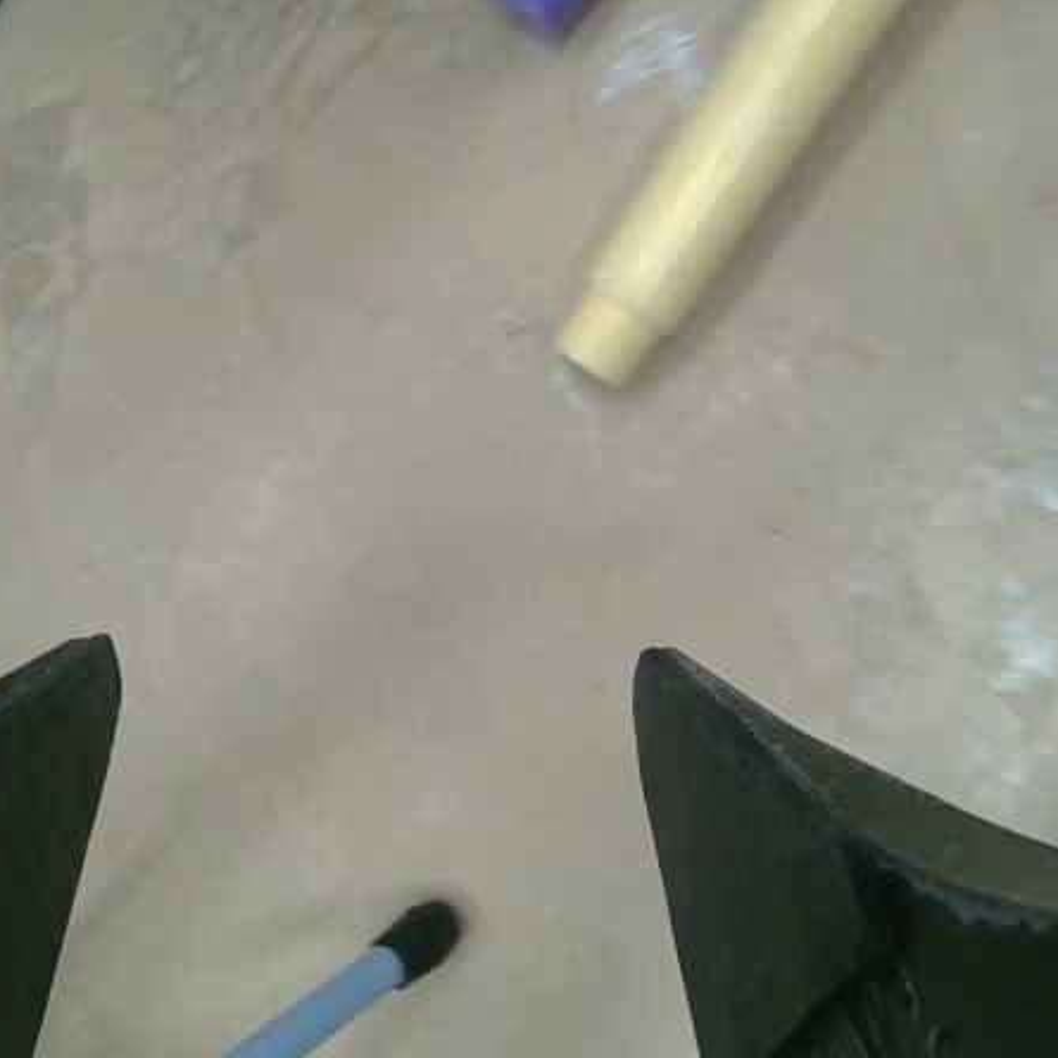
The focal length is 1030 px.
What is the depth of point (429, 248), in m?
0.33
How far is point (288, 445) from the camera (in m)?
0.34
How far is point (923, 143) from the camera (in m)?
0.29
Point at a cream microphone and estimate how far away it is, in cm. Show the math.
Pixel: (747, 143)
Opposite edges: (709, 89), (800, 158)
Span in pixels = √((800 − 709)² + (158 − 89)²) = 114 px
Real span ≈ 3.1 cm
Depth = focal length × real span / span in pixels = 1030 × 3.1 / 114 = 28.0 cm
